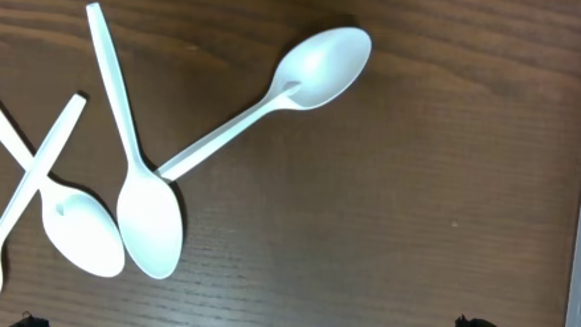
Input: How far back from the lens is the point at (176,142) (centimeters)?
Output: 25.6 cm
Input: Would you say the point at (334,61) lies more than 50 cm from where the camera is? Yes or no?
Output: no
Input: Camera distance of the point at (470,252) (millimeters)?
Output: 275 mm
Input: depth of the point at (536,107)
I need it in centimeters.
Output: 28.2 cm
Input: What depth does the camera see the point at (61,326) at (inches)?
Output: 9.7 in
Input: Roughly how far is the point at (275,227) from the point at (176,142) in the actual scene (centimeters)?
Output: 7.9 cm
